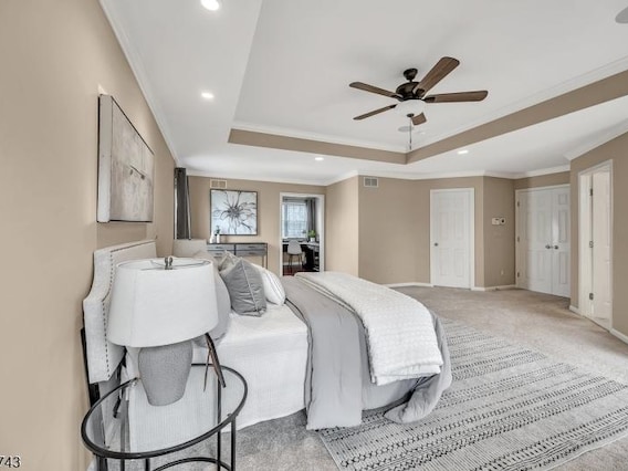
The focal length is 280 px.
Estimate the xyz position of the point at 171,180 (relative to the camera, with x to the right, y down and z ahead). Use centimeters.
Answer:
(-202, -78, 404)

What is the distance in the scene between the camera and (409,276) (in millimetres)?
5874

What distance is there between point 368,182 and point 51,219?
198 inches

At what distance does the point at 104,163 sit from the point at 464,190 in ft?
19.1

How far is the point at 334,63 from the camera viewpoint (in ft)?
8.24

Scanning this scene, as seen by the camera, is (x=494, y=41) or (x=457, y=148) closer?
(x=494, y=41)

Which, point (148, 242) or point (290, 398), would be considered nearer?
point (290, 398)

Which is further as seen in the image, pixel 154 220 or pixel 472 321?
pixel 472 321

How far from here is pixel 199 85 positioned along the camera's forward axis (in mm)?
2328

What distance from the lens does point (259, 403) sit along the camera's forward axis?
5.30 ft

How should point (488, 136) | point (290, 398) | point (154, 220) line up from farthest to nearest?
1. point (488, 136)
2. point (154, 220)
3. point (290, 398)

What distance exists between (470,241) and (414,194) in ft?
4.71

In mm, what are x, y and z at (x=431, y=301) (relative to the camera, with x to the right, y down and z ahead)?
(1954, 1087, 4671)

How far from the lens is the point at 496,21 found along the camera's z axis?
6.56 ft

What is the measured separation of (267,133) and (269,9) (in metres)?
2.16

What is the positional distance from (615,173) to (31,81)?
4.85 meters

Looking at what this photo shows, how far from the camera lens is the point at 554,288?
5.13 m

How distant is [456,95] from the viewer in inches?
98.8

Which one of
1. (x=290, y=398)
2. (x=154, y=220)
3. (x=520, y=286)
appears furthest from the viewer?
(x=520, y=286)

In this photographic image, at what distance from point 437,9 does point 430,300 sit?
13.2 ft

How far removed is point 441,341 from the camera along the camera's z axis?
1885 mm

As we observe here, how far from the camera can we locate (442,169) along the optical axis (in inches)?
212

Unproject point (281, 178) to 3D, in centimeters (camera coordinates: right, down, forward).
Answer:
(-72, -127, 632)
